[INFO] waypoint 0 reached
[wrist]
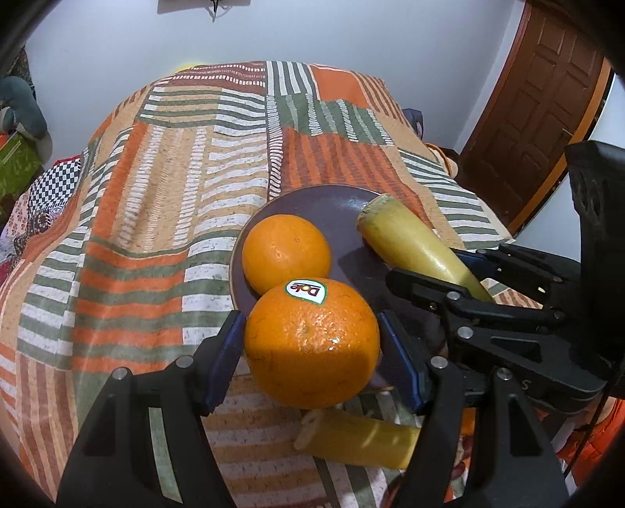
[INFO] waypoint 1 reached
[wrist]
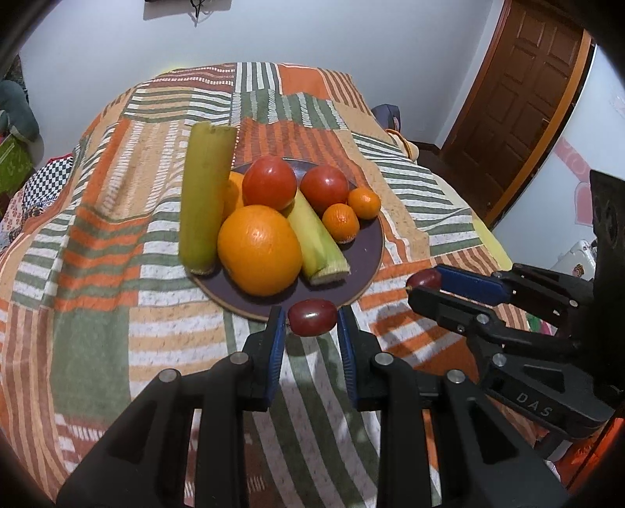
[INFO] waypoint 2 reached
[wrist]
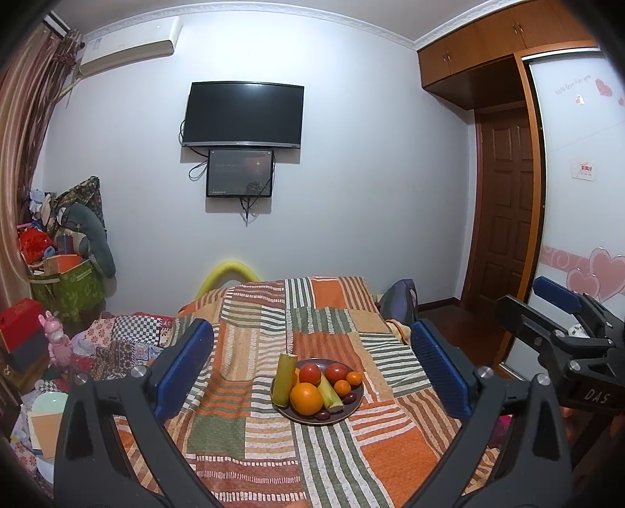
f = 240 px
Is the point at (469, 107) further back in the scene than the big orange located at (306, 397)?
Yes

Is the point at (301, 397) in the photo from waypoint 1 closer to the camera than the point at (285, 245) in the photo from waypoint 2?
Yes

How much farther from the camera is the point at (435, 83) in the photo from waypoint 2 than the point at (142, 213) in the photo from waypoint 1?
121.1 centimetres

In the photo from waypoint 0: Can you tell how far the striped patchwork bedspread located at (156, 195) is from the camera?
21.5 centimetres

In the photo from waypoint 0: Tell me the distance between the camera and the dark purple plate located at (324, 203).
23.3 centimetres

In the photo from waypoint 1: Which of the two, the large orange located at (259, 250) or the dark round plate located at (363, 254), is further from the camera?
The dark round plate

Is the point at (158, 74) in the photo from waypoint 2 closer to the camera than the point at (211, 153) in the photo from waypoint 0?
No

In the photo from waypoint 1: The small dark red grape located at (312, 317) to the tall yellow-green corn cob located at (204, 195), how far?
10.3 centimetres

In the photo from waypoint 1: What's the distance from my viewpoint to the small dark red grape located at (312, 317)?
11.8 centimetres

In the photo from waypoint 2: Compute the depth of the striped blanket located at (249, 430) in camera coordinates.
33.5 centimetres

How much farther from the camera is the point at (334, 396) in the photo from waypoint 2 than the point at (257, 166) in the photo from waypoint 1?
23.1 centimetres

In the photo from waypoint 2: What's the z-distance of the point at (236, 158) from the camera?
127.4 centimetres

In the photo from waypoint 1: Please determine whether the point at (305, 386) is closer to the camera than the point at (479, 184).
Yes

